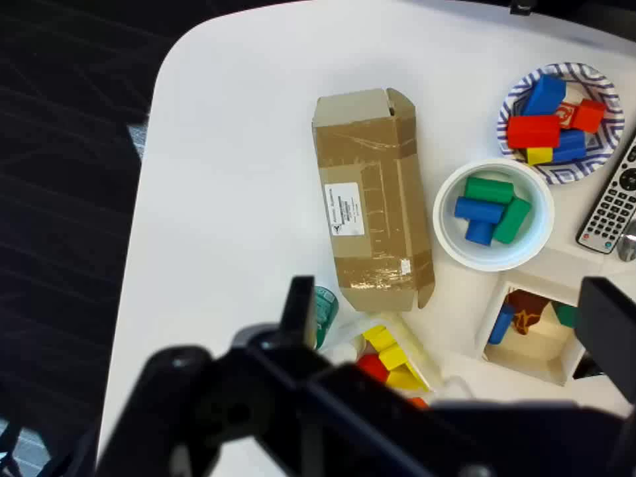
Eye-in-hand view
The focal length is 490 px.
[request] To pick up the taped cardboard box at (379,209), how wide is it across, in millimetres? Answer in JSON.
[reply] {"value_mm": 138}
[request] how far between the open square box at (532,349) and the taped cardboard box at (379,209)
Measure in millimetres. Answer in JSON.
[reply] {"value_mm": 323}
[request] The taped cardboard box at (379,209) length, in millimetres? Answer in JSON.
[reply] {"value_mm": 313}
